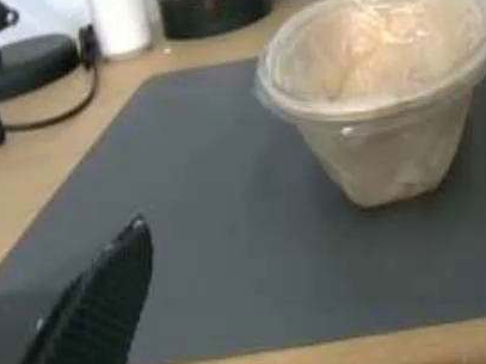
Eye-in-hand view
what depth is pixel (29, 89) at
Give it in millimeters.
705 mm.

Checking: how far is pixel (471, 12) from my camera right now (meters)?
0.361 m.

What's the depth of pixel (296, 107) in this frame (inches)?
10.8 in.

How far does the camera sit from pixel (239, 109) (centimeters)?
49.5 cm.

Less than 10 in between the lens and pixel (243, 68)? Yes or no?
No.

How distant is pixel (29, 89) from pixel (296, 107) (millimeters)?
509 mm.

